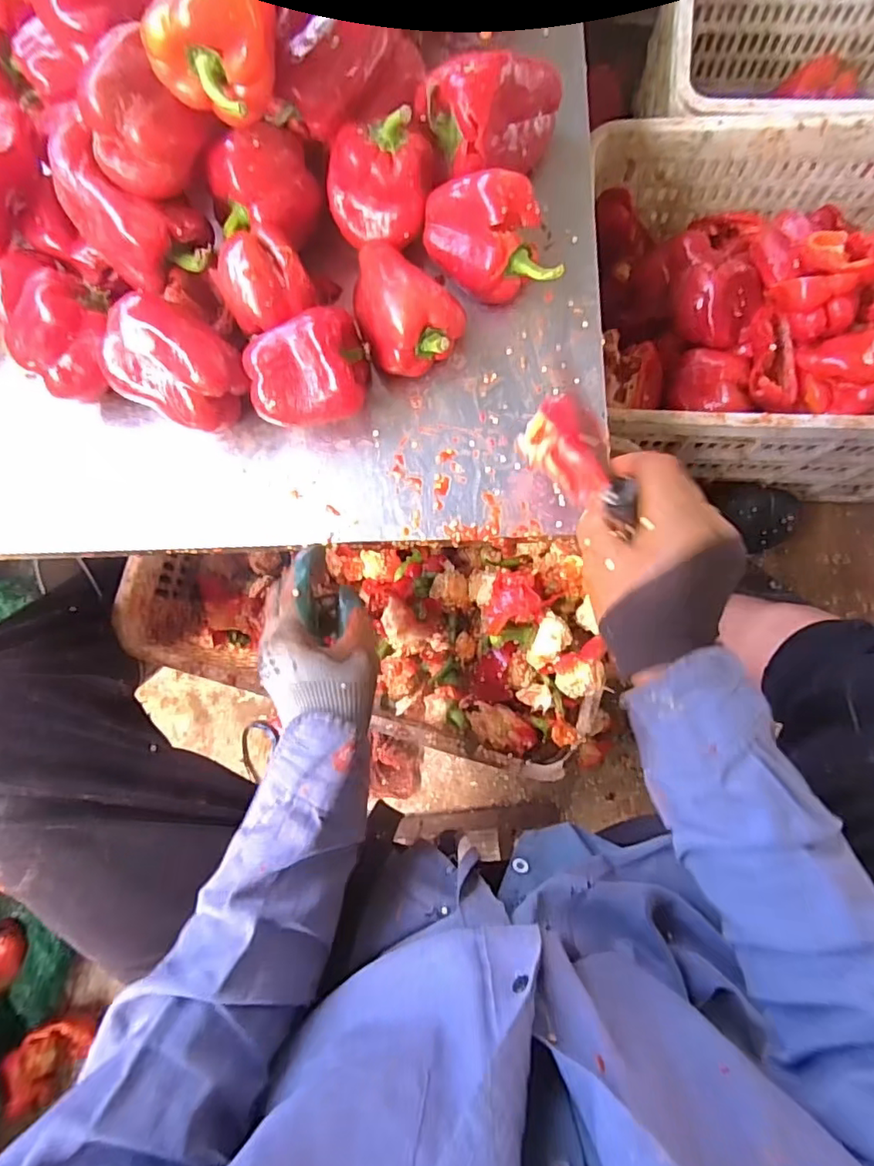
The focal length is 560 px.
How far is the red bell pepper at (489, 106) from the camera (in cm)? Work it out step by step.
Opposite edges: (415, 102), (561, 102)
Physical size ≈ 12.3 cm
Size in pixels = 561 - 415 = 146 px
Depth = focal length × physical size / size in pixels = 560 × 12.3 / 146 = 47.2 cm
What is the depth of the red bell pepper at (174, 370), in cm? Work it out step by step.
Opposite edges: (105, 330), (247, 398)
Physical size ≈ 13.1 cm
Size in pixels = √((247 - 105)² + (398 - 330)²) = 157 px
Depth = focal length × physical size / size in pixels = 560 × 13.1 / 157 = 46.7 cm
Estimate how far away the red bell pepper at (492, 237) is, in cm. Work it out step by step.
Opposite edges: (462, 176), (510, 303)
Physical size ≈ 11.4 cm
Size in pixels = √((510 - 462)² + (303 - 176)²) = 136 px
Depth = focal length × physical size / size in pixels = 560 × 11.4 / 136 = 46.9 cm
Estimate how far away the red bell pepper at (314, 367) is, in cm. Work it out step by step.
Opposite edges: (243, 367), (369, 367)
Physical size ≈ 10.6 cm
Size in pixels = 369 - 243 = 126 px
Depth = focal length × physical size / size in pixels = 560 × 10.6 / 126 = 47.1 cm
